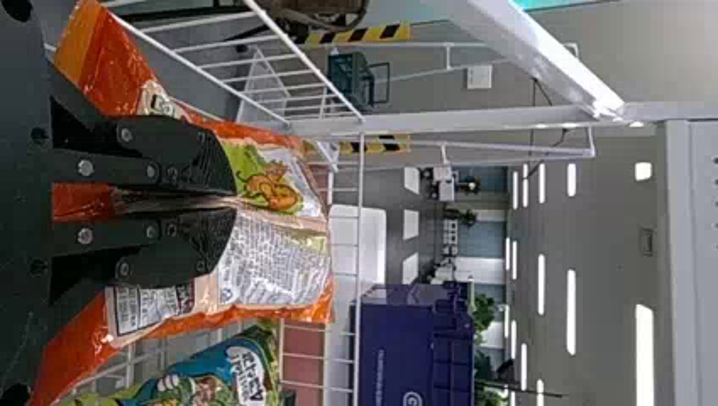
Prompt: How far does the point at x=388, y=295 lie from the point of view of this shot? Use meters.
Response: 1.107 m

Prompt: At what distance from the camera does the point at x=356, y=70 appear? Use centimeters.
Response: 172.6 cm

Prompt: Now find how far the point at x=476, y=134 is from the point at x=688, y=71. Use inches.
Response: 37.0 in

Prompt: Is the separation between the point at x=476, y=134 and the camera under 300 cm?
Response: yep

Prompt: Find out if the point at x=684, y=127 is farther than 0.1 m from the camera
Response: yep

